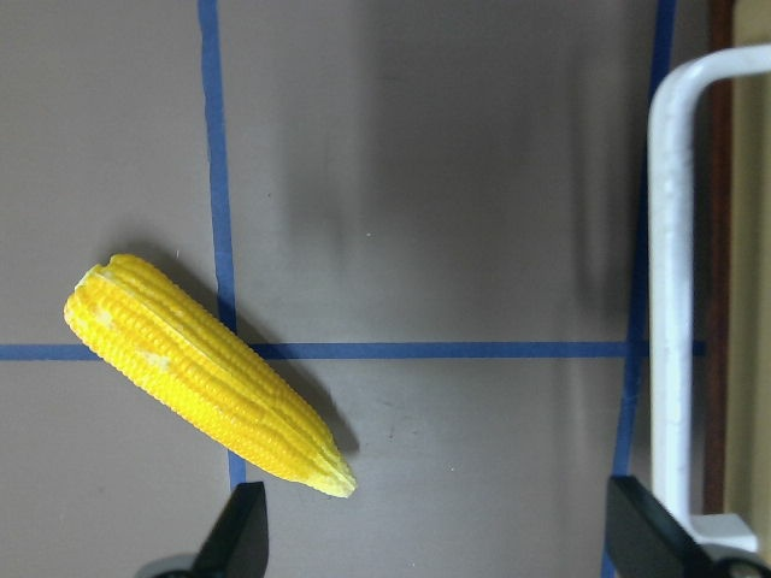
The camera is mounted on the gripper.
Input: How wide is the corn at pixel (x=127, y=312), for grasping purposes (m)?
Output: 0.048m
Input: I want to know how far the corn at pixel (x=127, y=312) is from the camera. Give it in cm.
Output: 27.3cm
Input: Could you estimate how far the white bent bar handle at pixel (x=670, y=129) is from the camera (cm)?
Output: 16.5cm
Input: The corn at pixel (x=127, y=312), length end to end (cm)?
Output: 18.7cm
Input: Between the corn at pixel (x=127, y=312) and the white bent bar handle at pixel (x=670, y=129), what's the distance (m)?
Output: 0.244m
